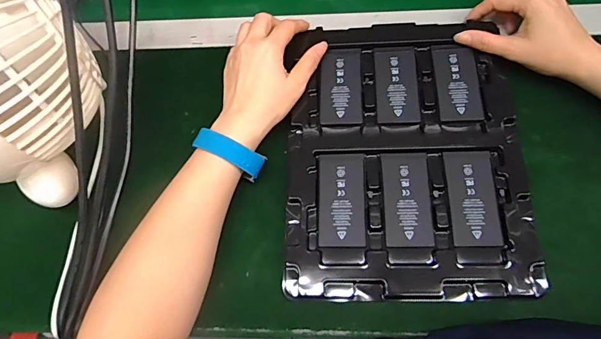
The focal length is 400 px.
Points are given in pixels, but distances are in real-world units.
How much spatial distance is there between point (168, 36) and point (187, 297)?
292mm

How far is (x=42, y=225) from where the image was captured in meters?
0.416

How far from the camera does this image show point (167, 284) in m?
0.335

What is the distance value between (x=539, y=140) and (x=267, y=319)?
0.997ft

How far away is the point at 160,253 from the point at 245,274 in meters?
0.078

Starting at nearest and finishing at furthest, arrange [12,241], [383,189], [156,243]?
1. [156,243]
2. [383,189]
3. [12,241]

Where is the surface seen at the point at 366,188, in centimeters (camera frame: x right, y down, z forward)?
(6.2, 1.7, 37.8)

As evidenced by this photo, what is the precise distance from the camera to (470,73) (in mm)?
397

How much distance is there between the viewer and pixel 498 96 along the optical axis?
0.387 m

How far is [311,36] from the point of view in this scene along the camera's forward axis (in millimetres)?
436

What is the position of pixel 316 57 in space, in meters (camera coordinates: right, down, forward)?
(0.016, -0.114, 0.405)

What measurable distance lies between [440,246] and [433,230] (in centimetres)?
1.4

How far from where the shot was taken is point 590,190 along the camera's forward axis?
36.6 cm

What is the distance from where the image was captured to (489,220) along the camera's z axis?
0.354 meters

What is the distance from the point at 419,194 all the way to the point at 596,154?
0.176 m

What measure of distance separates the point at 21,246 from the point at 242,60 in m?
0.283

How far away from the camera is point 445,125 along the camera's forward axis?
0.389 m

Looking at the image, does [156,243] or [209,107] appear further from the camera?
[209,107]

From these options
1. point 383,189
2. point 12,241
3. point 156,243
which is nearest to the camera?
point 156,243

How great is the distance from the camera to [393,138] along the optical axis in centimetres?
39.3

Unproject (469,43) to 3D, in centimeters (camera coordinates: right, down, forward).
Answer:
(17.2, -12.8, 39.6)

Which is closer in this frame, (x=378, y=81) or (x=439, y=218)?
(x=439, y=218)
